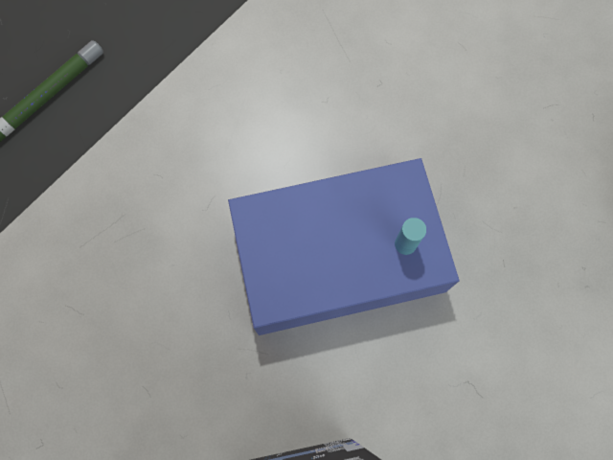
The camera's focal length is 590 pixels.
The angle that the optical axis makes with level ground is 73°.
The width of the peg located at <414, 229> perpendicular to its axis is 0.9 centimeters.
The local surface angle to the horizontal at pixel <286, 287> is 0°.
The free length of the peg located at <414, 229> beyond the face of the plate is 2.2 centimeters.
